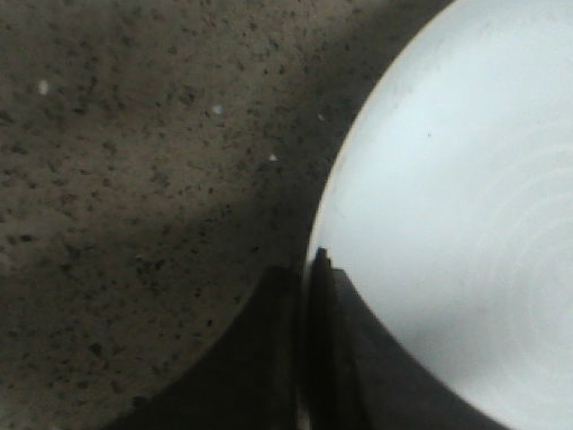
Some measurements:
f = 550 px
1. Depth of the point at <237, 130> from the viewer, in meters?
about 0.161 meters
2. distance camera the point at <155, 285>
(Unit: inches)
about 6.0 inches
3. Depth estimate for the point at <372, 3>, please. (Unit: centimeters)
about 17.6 centimeters
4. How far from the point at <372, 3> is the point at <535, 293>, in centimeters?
about 10.6 centimeters
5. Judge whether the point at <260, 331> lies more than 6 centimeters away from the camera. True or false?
true
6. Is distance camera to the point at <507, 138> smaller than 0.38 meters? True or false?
true
